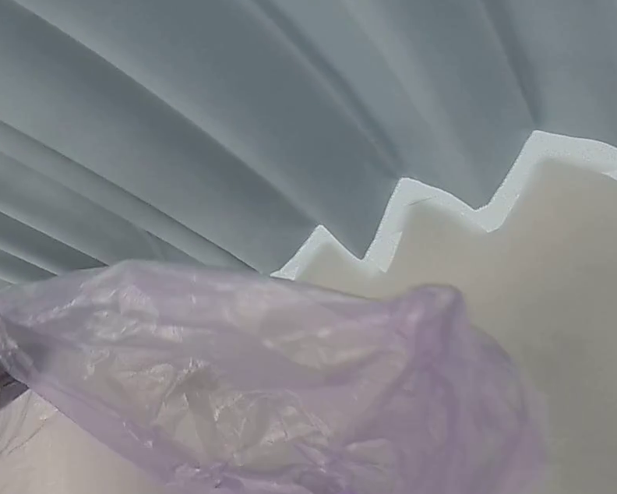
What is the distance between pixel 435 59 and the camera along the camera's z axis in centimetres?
37.9

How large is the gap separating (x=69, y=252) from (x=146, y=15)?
565 mm

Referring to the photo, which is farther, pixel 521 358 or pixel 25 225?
pixel 25 225

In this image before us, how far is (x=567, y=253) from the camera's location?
0.428m

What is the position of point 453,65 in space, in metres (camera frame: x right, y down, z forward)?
(0.138, -0.181, 0.385)

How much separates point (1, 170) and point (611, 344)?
0.852 meters

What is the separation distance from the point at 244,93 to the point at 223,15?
8.1cm

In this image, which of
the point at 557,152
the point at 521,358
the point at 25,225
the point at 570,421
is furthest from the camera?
the point at 25,225

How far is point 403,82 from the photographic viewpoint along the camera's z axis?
1.345ft

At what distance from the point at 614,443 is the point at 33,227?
34.71 inches

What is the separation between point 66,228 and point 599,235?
0.797 m

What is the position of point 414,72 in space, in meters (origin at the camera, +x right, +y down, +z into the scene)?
(0.101, -0.173, 0.392)

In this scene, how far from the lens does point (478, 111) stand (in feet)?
1.418

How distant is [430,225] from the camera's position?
578 millimetres

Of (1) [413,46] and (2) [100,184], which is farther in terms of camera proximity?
(2) [100,184]

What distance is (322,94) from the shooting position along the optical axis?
481 mm

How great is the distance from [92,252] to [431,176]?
1.970 ft

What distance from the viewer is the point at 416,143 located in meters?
0.511

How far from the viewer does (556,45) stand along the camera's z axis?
387 millimetres

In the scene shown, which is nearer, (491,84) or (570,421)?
(570,421)

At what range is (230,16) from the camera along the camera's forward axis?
39.6 cm

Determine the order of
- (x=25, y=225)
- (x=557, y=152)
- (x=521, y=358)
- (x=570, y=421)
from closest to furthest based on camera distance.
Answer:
1. (x=570, y=421)
2. (x=521, y=358)
3. (x=557, y=152)
4. (x=25, y=225)

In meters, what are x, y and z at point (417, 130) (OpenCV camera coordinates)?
(0.127, -0.141, 0.484)
